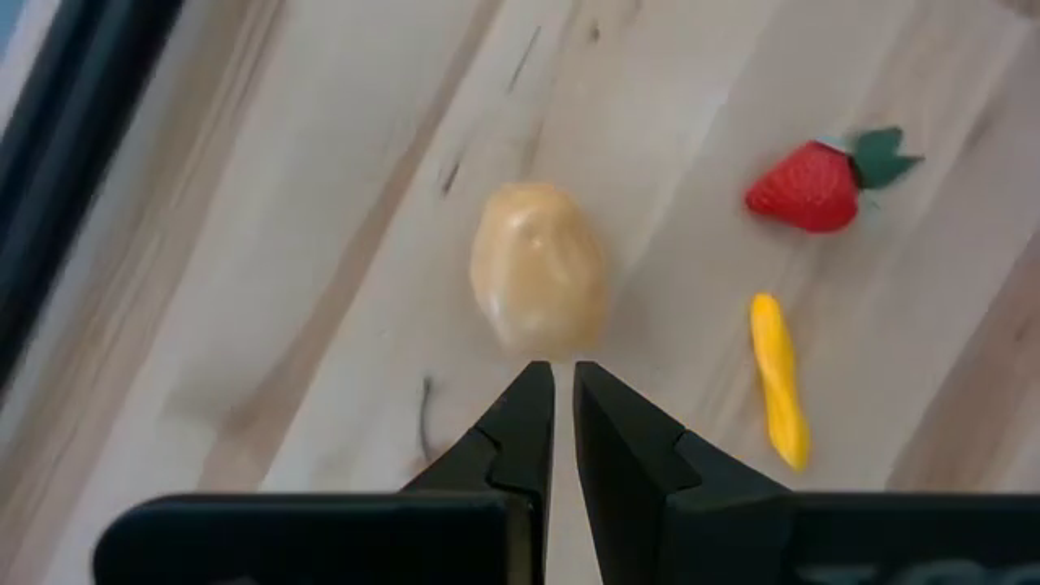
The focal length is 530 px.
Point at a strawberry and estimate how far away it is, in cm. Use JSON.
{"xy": [806, 184], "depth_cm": 17.7}
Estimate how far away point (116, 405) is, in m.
0.194
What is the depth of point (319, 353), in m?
0.196
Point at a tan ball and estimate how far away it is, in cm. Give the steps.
Position in the image: (540, 291)
Edge pixels: (470, 271), (608, 271)
Span in pixels = 608 - 470 = 138 px
True span: about 5.1 cm
Distance from the camera = focal length * true span / span in pixels = 530 * 5.1 / 138 = 19.6 cm
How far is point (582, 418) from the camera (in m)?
0.094
